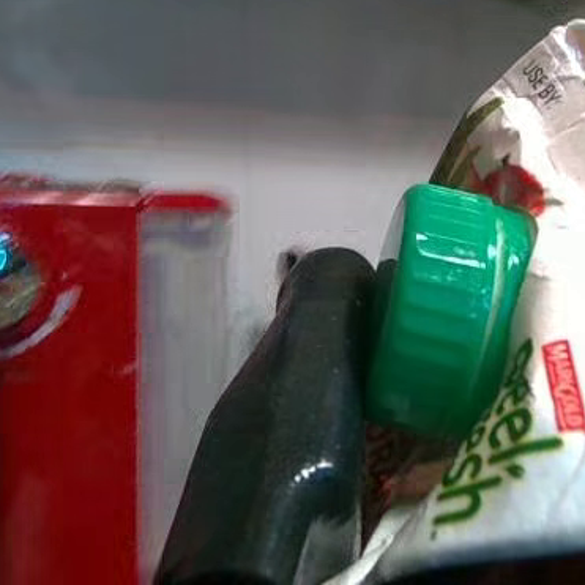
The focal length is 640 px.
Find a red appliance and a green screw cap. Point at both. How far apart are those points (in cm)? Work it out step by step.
Red appliance: pixel (35, 350), depth ~ 32.9 cm
Green screw cap: pixel (447, 303), depth ~ 6.5 cm
Difference across the image ~ 19.2 cm
Depth difference = 32.9 - 6.5 = 26.4 cm
Total distance = sqrt(difference across the image**2 + depth difference**2) = sqrt(19.2**2 + 26.4**2) = 32.6 cm
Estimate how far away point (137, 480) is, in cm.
35.2
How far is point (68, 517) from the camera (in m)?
0.333
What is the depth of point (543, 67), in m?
0.097
